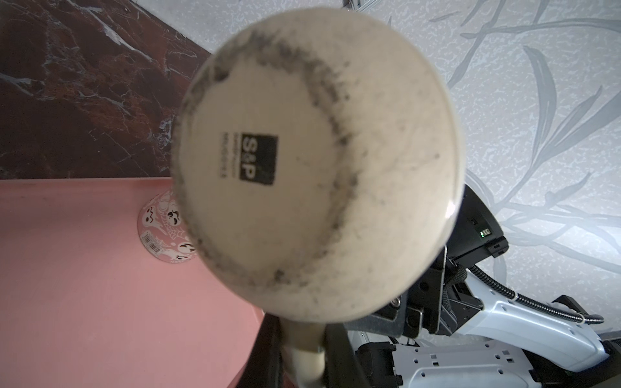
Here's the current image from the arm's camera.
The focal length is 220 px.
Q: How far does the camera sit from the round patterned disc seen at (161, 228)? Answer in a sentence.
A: Looking through the camera, the round patterned disc seen at (161, 228) is about 0.234 meters away.
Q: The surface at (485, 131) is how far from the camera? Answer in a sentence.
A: The surface at (485, 131) appears at a camera distance of 0.585 meters.
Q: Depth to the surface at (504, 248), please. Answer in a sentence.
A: The photo places the surface at (504, 248) at a depth of 0.214 meters.
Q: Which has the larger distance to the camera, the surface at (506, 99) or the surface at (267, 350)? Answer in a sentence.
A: Of the surface at (506, 99) and the surface at (267, 350), the camera is farther from the surface at (506, 99).
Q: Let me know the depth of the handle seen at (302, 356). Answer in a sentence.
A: Seen from the camera, the handle seen at (302, 356) lies at a depth of 0.070 meters.
